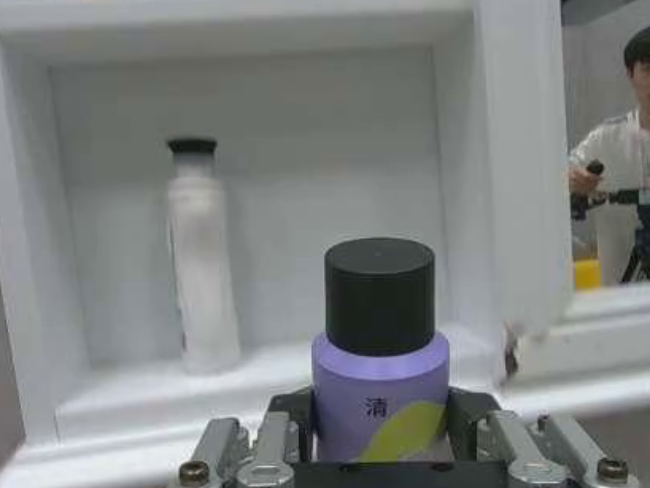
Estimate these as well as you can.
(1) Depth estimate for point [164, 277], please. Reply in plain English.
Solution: Somewhere near 44.4 centimeters.
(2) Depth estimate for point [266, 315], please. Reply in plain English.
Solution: Somewhere near 45.6 centimeters.
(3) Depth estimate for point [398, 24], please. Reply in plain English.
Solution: Somewhere near 39.0 centimeters.
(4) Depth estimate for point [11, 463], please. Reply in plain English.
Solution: Somewhere near 33.8 centimeters.
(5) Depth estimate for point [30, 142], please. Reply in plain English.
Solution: Somewhere near 36.5 centimeters.
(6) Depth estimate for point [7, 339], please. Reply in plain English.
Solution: Somewhere near 43.6 centimeters.
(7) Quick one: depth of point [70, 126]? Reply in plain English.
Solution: About 42.8 centimeters.
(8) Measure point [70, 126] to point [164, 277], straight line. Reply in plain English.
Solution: 12.0 centimeters
